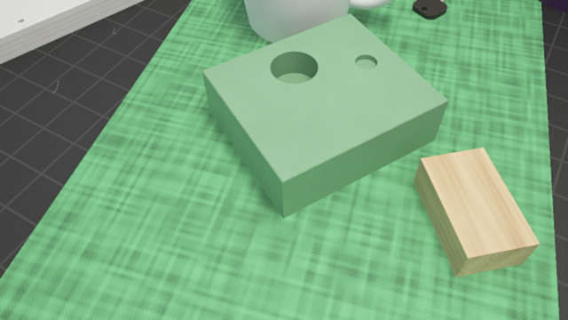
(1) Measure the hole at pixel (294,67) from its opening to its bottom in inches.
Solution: 0.6
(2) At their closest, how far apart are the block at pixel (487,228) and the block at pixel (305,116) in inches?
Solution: 0.6
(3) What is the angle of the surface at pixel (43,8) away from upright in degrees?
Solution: 90
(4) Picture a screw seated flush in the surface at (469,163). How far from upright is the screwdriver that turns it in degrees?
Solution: 0
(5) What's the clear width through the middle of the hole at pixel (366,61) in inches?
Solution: 0.5
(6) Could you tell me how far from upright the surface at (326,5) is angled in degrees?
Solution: 4
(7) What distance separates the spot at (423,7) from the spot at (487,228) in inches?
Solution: 7.5
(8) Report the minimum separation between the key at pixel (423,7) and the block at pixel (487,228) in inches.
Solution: 5.2
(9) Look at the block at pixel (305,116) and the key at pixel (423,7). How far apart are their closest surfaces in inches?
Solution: 2.7
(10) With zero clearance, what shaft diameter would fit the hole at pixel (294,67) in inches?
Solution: 1.0
